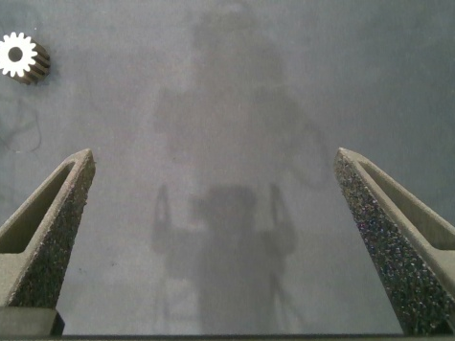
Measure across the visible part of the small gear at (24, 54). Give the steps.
Actual size ≈ 4.0 cm
Opposite edges: (13, 78), (32, 39)
Size in the image = √((32 - 13)² + (78 - 39)²) = 43 px
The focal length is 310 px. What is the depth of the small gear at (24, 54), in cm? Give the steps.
Distance = focal length × actual size / size in the image = 310 × 4.0 / 43 = 28.8 cm
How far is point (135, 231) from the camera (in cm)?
29.9
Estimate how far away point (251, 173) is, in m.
0.29
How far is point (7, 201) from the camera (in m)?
0.31
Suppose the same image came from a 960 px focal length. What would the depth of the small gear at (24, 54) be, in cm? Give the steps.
Distance = focal length × actual size / size in the image = 960 × 4.0 / 43 = 89.3 cm
